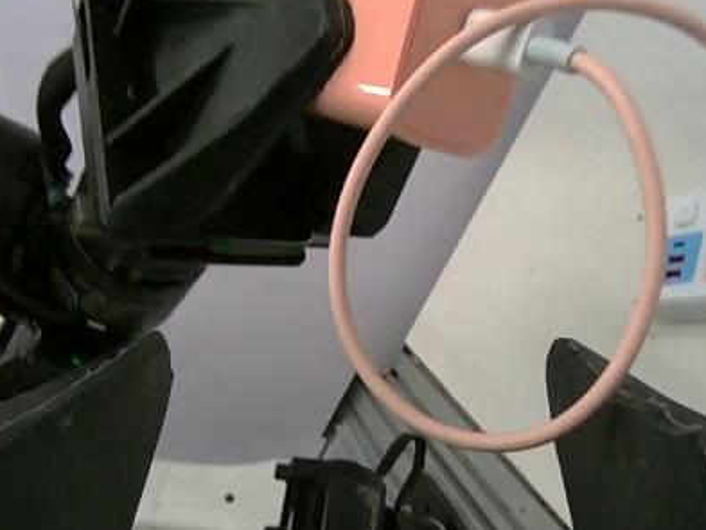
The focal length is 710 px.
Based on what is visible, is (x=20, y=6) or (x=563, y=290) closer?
(x=563, y=290)

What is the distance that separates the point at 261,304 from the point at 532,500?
38.0cm

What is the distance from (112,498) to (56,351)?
0.627 feet

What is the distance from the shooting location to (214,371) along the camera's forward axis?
783 millimetres

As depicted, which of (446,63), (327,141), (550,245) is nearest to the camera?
(446,63)

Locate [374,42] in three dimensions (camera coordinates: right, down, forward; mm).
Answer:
(4, -40, 128)

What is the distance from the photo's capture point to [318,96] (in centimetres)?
14.5

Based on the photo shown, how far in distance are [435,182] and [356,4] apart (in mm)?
662

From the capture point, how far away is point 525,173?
701 mm

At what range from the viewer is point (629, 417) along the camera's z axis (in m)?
0.10

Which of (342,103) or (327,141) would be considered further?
(327,141)

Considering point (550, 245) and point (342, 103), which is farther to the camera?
point (550, 245)

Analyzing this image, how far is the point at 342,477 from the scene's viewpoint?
48.9 cm

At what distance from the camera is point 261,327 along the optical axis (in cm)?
78.5

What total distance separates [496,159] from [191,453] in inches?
18.93

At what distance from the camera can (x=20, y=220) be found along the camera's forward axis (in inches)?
10.04

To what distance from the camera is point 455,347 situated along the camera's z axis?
2.226 feet

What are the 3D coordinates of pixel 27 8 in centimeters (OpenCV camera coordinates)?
(-29.2, -23.1, 64.6)

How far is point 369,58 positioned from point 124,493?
0.09m

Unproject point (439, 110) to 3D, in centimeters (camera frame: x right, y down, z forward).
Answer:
(1.5, -2.7, 12.3)

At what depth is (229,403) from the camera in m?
0.80

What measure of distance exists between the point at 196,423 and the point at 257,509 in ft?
1.09

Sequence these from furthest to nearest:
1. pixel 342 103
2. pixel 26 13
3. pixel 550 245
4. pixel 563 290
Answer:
pixel 26 13 → pixel 550 245 → pixel 563 290 → pixel 342 103
